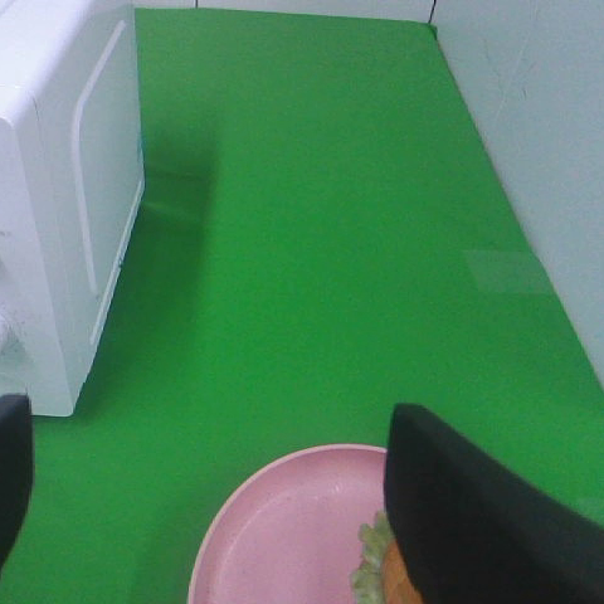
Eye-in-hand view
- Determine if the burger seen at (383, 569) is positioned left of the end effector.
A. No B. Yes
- A. No
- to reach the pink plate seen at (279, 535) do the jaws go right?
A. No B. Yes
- B. Yes
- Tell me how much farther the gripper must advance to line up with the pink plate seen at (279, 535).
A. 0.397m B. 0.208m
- B. 0.208m
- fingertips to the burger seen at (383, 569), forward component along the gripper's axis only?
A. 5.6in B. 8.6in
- A. 5.6in
